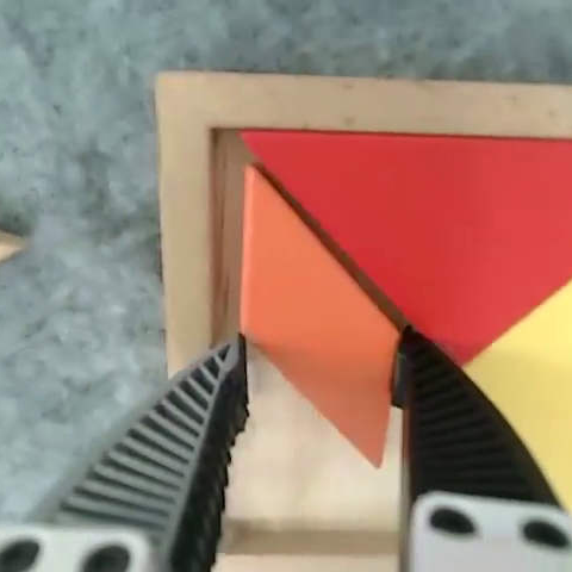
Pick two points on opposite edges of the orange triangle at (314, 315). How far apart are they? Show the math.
True size ~ 2.6 cm
Opposite edges: (268, 356), (354, 281)
Size in pixels = sqrt((354 - 268)**2 + (356 - 281)**2) = 114 px
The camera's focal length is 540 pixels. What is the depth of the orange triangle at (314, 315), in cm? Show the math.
Depth = focal length * true size / size in pixels = 540 * 2.6 / 114 = 12.3 cm
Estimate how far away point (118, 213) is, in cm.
11.6
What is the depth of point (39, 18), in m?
0.105
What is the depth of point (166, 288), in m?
0.113
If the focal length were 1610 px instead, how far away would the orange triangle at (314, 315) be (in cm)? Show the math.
Depth = focal length * true size / size in pixels = 1610 * 2.6 / 114 = 36.7 cm
